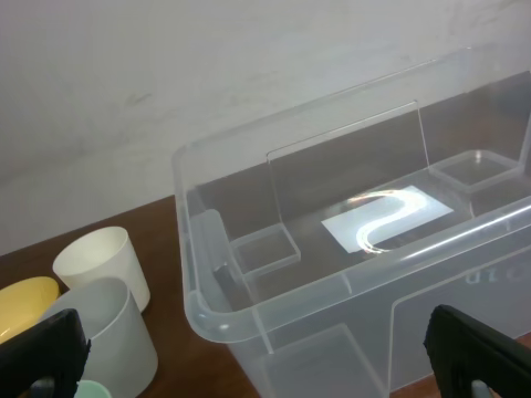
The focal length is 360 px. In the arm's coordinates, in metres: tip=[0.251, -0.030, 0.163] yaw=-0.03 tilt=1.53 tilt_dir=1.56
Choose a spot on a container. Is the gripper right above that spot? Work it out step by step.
Container: pixel (409, 197)
Spot straight below the gripper: below the image
Gap right in the image ≈ 0.137 m
Gap up in the image ≈ 0.306 m
Image right, in the arm's axes = (cos(yaw), sin(yaw)) = (cos(-0.03), sin(-0.03)) = (1.000, -0.030)
Image up, in the arm's axes = (-sin(yaw), cos(yaw)) = (0.030, 1.000)
Move = gap right × image right + gap up × image up = 0.137 × (1.000, -0.030) + 0.306 × (0.030, 1.000) = (0.146, 0.302) m
New position = tip + move = (0.251, -0.030) + (0.146, 0.302) = (0.397, 0.272) m
Length of the move = √(0.146² + 0.302²) = 0.335 m
Lined up (within 0.02 m)? 0.335 ≥ 0.02, so no
